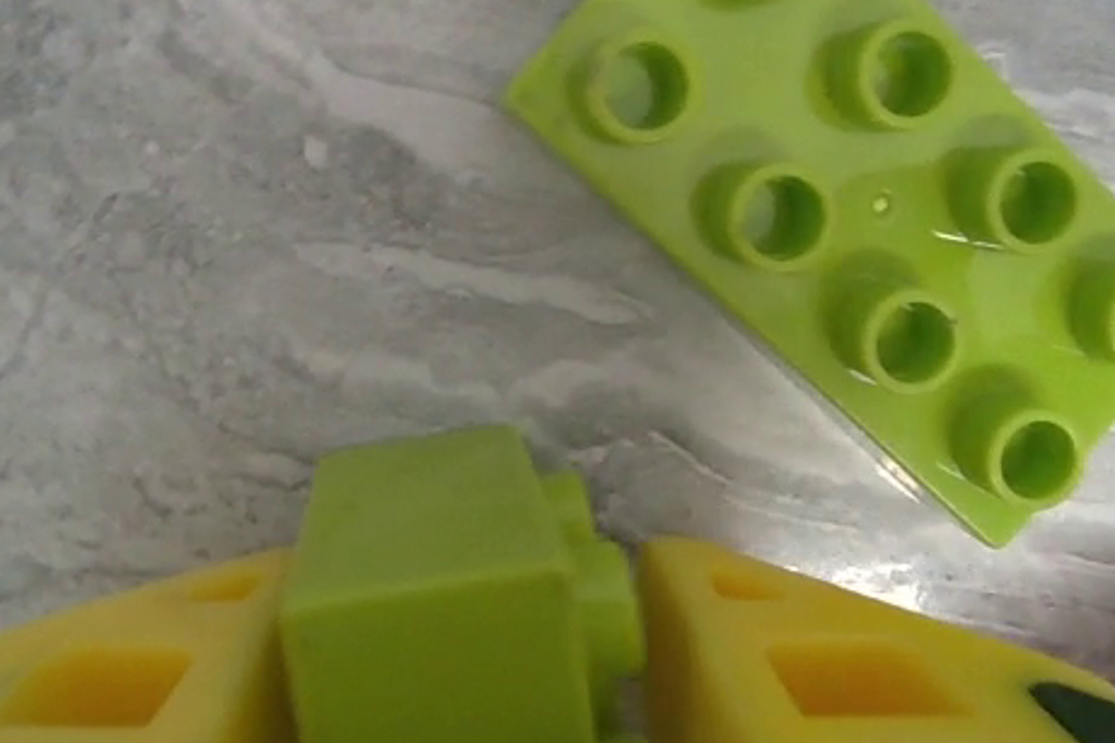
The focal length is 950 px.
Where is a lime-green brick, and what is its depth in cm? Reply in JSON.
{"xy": [434, 608], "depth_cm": 6.2}
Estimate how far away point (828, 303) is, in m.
0.084
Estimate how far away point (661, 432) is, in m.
0.094
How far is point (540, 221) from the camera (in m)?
0.091
